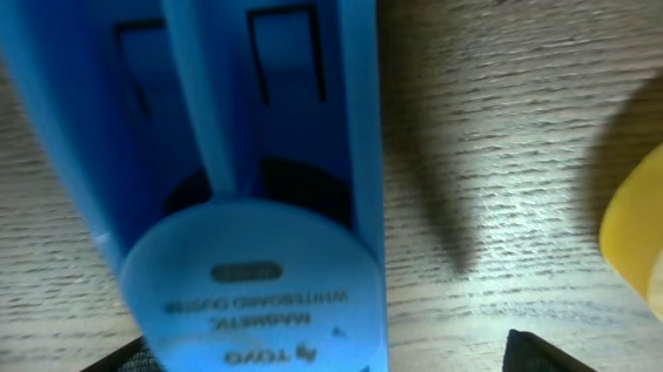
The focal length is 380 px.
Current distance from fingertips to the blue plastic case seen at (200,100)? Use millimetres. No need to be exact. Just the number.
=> 68
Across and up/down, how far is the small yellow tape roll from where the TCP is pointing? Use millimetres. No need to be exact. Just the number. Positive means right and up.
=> [69, 32]
